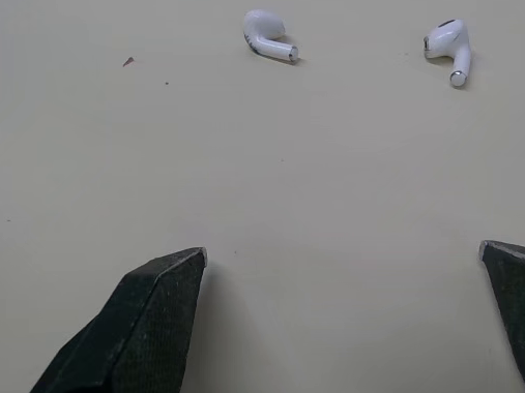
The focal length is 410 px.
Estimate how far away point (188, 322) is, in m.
0.084
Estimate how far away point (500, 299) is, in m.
0.090
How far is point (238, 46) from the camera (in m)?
0.169
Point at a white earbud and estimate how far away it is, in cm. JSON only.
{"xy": [447, 39], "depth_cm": 14.6}
